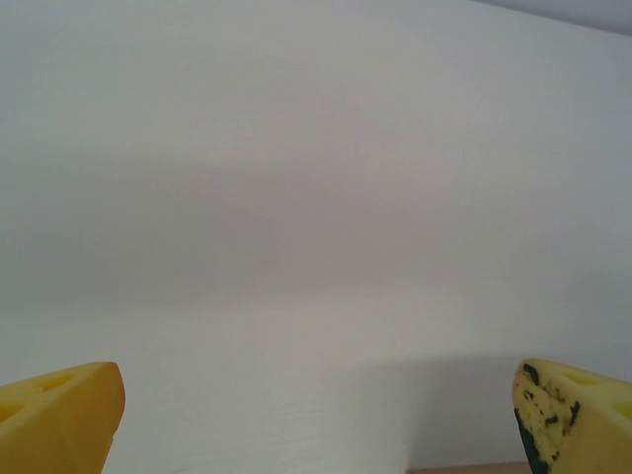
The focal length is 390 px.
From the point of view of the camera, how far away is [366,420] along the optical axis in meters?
0.253

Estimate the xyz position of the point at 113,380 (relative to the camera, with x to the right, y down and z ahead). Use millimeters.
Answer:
(-47, 34, 91)

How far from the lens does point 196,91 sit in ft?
1.018

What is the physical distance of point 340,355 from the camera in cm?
26.4

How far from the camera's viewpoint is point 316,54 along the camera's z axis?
0.368 metres

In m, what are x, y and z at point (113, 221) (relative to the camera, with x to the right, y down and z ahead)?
(-0.130, -0.010, 0.251)

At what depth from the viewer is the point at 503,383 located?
0.964 feet

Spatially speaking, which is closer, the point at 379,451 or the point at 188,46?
the point at 379,451

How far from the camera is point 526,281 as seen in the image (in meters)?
0.340

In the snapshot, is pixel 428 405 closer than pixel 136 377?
No

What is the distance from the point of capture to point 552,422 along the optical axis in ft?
0.259

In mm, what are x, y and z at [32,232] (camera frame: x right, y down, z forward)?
(-171, -3, 234)

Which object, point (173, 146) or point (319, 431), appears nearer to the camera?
point (319, 431)

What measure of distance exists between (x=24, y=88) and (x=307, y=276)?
23.7 cm

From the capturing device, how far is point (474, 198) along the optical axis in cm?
36.0

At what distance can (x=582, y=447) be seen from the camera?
2.79 inches

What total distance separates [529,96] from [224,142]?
0.368 metres

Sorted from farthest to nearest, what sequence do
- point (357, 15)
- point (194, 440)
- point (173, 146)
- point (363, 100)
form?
point (357, 15) > point (363, 100) > point (173, 146) > point (194, 440)

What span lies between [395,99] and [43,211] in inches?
12.15

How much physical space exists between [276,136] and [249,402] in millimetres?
201

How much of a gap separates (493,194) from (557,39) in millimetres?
315

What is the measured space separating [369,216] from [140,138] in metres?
0.183

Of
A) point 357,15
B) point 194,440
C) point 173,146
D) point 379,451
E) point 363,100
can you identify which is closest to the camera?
point 194,440
